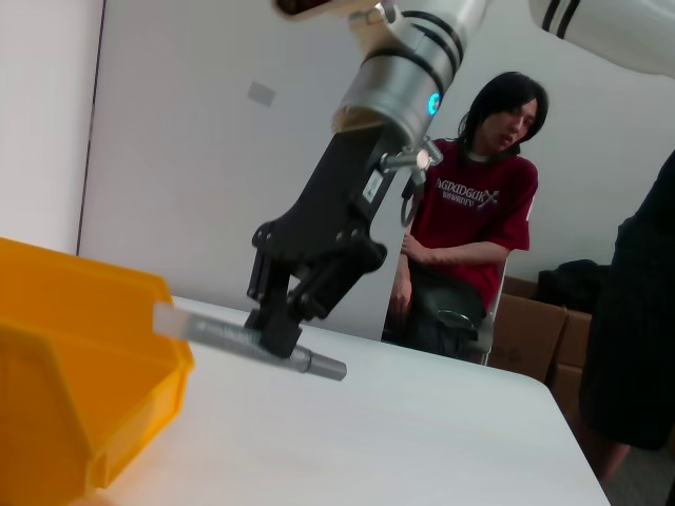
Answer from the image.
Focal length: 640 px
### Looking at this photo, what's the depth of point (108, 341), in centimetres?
47.4 centimetres

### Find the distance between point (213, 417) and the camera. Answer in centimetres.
53.0 centimetres

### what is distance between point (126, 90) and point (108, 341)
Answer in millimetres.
395 millimetres

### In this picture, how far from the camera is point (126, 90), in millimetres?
762 millimetres

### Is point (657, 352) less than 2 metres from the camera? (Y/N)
Y

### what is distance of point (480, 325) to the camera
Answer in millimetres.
1990 millimetres

